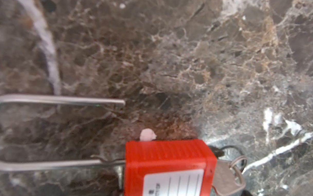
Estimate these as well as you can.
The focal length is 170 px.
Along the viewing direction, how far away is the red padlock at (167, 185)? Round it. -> Roughly 8cm from the viewpoint.
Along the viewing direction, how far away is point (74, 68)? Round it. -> Roughly 8cm from the viewpoint.
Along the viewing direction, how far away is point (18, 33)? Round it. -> Roughly 7cm from the viewpoint.
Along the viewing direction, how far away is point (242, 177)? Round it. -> Roughly 11cm from the viewpoint.
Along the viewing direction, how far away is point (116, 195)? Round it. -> Roughly 9cm from the viewpoint.
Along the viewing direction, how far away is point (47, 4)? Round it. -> Roughly 7cm from the viewpoint.
